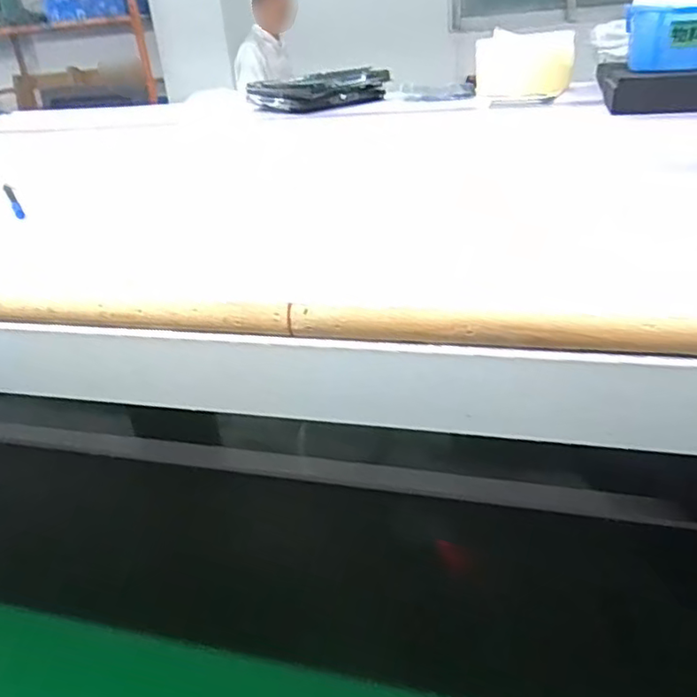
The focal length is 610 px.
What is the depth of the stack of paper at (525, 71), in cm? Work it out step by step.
Edges: (474, 63), (574, 63)
Actual span ≈ 14.4 cm
Span in pixels = 574 - 474 = 100 px
Depth = focal length × actual span / span in pixels = 610 × 14.4 / 100 = 87.8 cm
